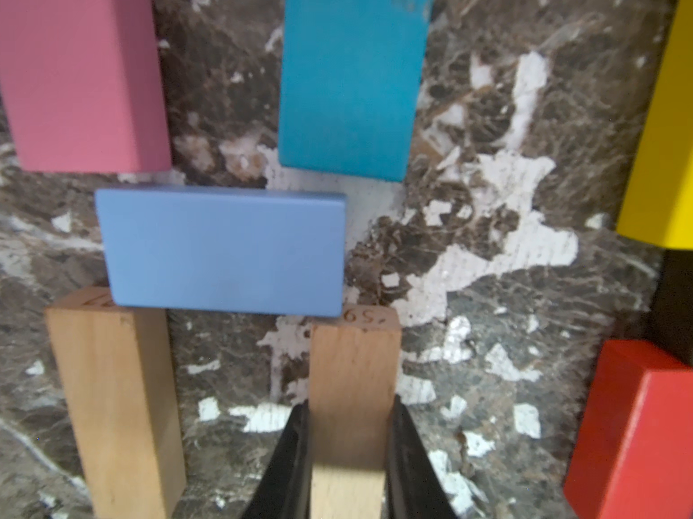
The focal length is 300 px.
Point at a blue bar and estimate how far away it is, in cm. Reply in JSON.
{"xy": [221, 250], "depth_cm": 7.4}
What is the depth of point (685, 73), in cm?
6.8
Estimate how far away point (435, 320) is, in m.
0.094
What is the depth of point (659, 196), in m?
0.072
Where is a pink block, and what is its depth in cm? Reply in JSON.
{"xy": [74, 76], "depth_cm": 6.5}
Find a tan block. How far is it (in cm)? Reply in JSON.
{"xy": [115, 410], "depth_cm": 8.9}
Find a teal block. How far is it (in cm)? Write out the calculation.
Position in the image: (352, 76)
Endpoints: (281, 76), (420, 83)
Size in pixels = √((420 − 281)² + (83 − 76)²) = 139 px
True size ≈ 3.0 cm
Depth = focal length × true size ÷ size in pixels = 300 × 3.0 ÷ 139 = 6.5 cm
